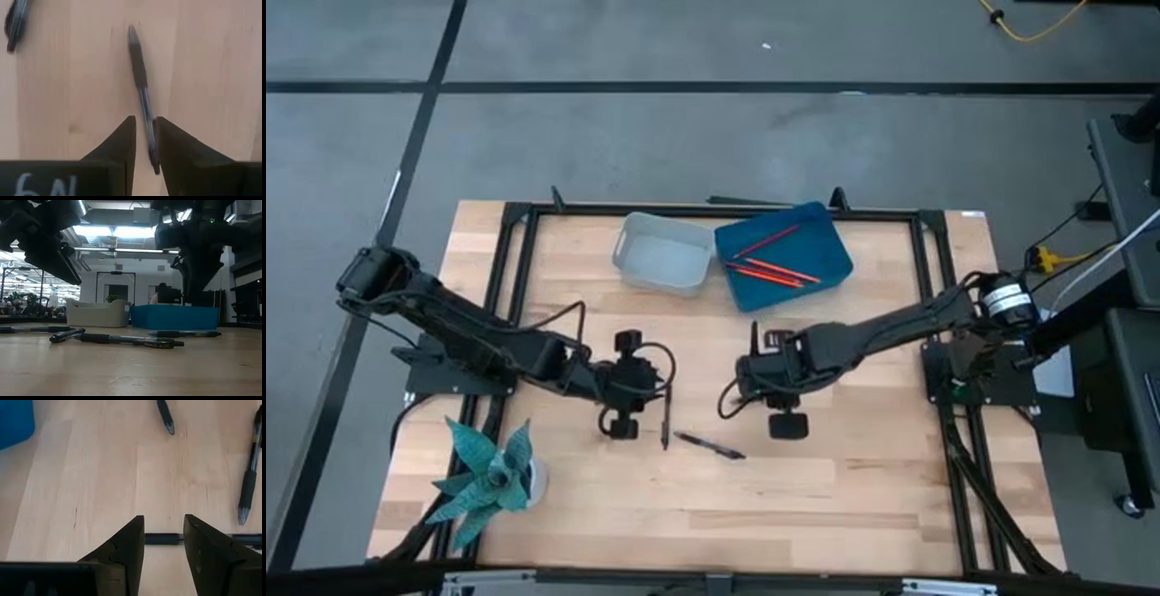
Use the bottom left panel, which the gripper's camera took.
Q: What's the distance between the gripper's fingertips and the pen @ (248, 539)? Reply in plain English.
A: The gap between the jaw tips and the pen @ (248, 539) is about 4.3 in.
